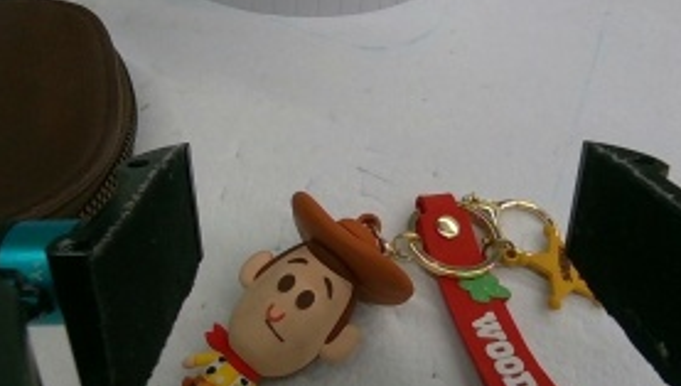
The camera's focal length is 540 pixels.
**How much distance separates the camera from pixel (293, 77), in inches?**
~8.5 in

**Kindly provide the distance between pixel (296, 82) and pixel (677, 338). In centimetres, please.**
~16.6 cm

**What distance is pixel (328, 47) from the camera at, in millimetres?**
~231 mm

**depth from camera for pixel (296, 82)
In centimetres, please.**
~21.5 cm

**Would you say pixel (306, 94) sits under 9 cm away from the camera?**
No

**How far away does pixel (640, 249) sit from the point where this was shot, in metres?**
~0.088 m

